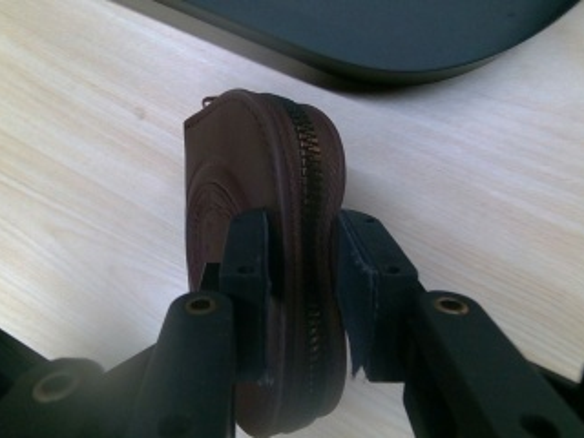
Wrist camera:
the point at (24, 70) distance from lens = 0.197 meters.
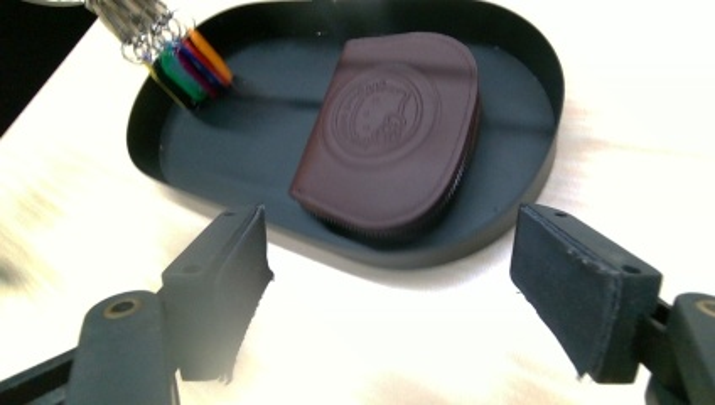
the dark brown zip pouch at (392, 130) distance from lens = 0.180 meters.
